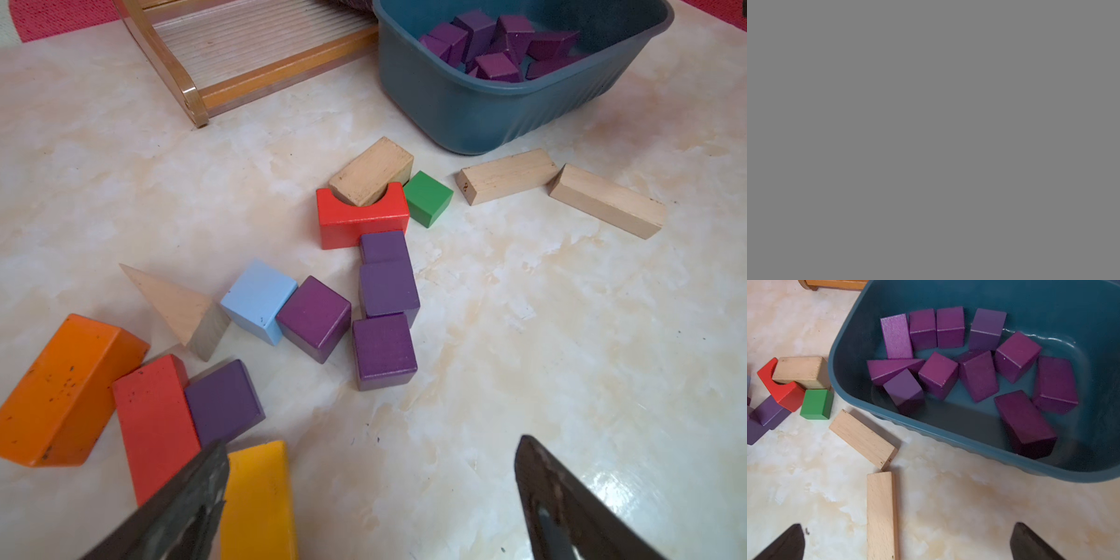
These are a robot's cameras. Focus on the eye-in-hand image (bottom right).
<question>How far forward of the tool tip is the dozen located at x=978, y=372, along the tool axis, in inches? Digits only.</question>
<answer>6</answer>
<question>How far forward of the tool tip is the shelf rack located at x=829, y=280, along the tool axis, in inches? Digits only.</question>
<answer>11</answer>
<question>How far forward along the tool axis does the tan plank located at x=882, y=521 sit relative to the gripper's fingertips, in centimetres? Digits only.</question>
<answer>7</answer>
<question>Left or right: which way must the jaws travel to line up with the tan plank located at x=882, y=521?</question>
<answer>left</answer>
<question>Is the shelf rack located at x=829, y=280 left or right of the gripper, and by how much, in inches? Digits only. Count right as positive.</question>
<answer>-4</answer>
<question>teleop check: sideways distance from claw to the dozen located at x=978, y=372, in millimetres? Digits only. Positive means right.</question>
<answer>+69</answer>
